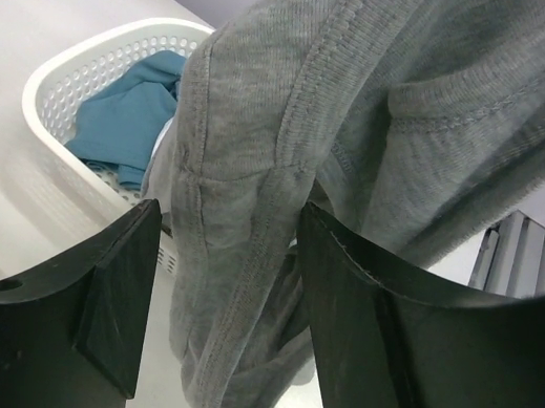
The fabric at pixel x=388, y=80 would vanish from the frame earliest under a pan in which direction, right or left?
left
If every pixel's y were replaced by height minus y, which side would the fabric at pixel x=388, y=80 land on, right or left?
right
